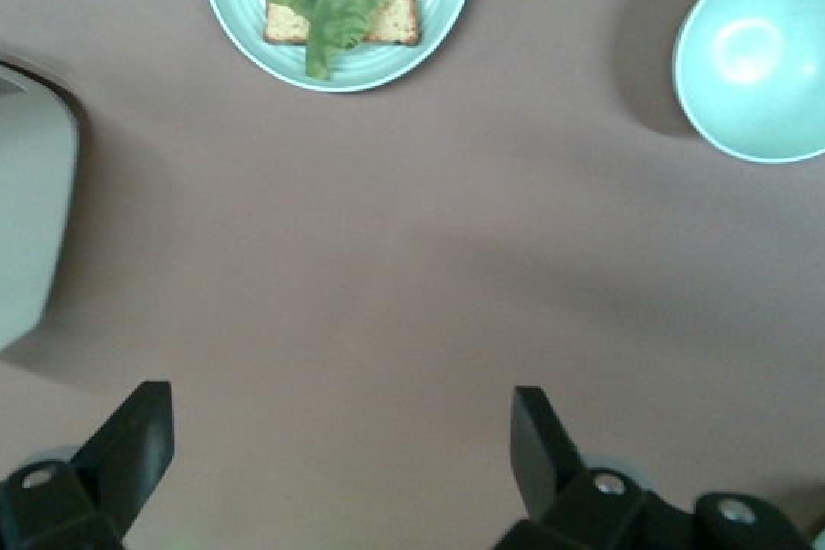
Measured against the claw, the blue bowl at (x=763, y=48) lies right.
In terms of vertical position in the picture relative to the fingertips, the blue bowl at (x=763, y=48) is further up.
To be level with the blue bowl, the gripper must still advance 9.9 inches.
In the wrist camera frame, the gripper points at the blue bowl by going up.
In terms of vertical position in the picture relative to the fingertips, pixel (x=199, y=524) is further down.
